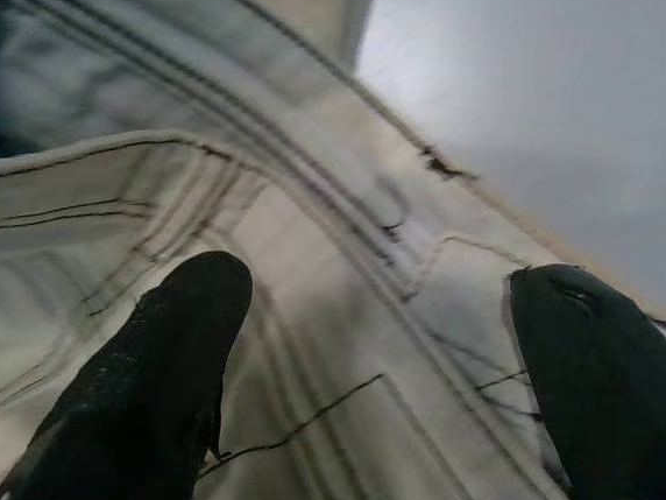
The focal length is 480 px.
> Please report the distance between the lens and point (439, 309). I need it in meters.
About 0.101 m from the camera.
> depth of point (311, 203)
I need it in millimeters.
Estimated at 113 mm.
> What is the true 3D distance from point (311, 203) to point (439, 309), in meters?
Just about 0.039 m.
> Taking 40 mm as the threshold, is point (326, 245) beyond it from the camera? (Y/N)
Y.
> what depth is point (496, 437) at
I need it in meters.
I'd estimate 0.087 m.
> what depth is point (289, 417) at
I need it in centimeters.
It's about 10.2 cm away.
